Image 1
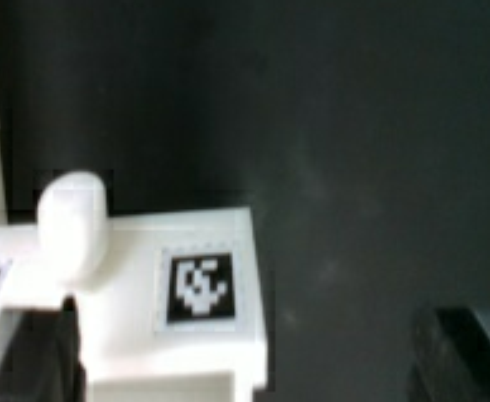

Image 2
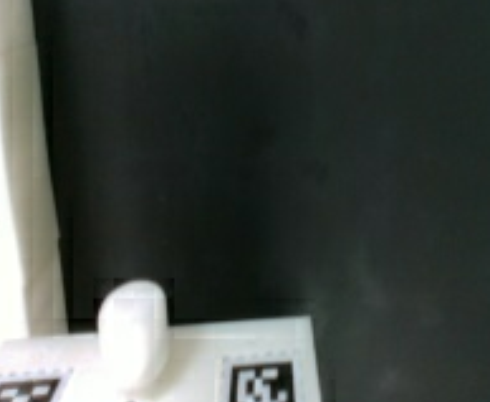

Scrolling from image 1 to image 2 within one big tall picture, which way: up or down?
up
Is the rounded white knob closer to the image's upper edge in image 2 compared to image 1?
no
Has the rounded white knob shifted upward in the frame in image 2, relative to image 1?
no
